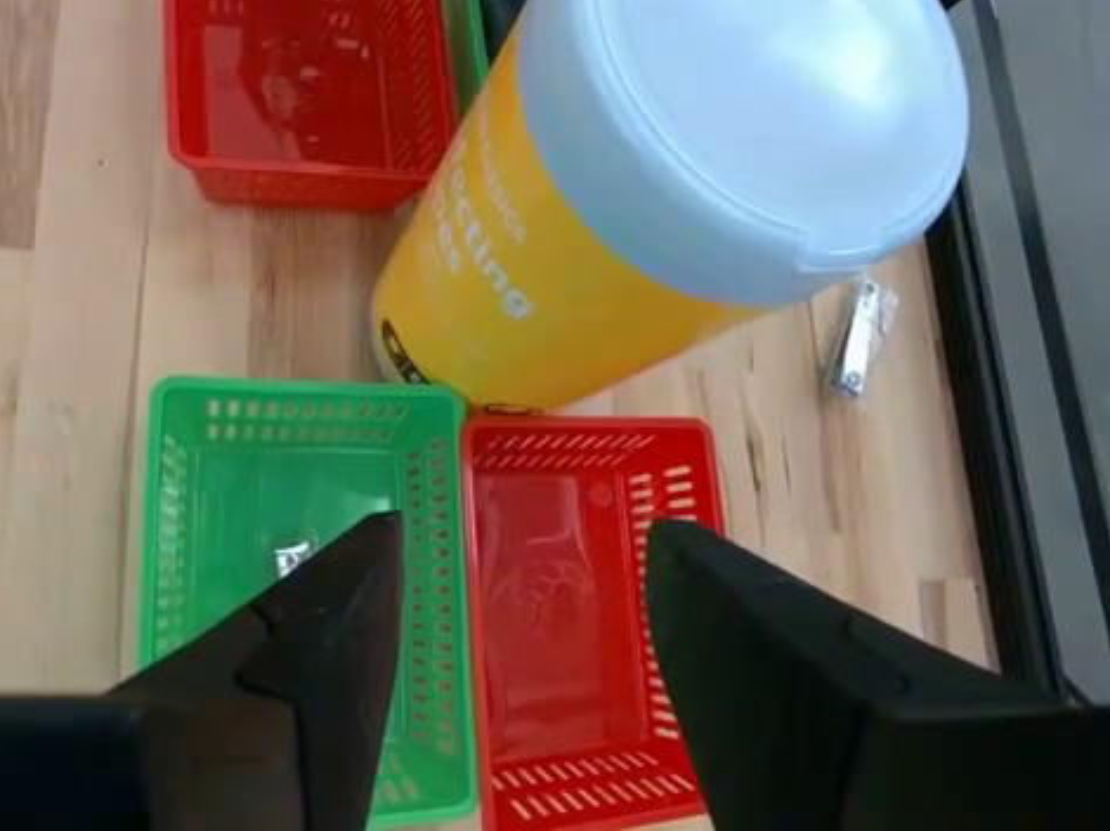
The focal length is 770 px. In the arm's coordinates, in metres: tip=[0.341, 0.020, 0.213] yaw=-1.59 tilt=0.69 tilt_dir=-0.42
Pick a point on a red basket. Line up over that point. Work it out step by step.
Red basket: at (582, 572)
Going straight down, the gripper lands at: (313, 588)
Offset right in the picture ~ 0.123 m
Offset up in the picture ~ 0.008 m
Picture right, in the arm's axes = (cos(yaw), sin(yaw)) = (cos(-1.59), sin(-1.59)) = (-0.019, -1.000)
Picture up, in the arm's axes = (-sin(yaw), cos(yaw)) = (1.000, -0.019)
Move = offset right * picture right + offset up * picture up = 0.123 * (-0.019, -1.000) + 0.008 * (1.000, -0.019) = (0.006, -0.123) m
Target = tip + move = (0.341, 0.020) + (0.006, -0.123) = (0.347, -0.103) m
Distance to move = sqrt(0.006**2 + (-0.123)**2) = 0.123 m
Lined up to begin with (within 0.02 m)? 0.123 >= 0.02, so no
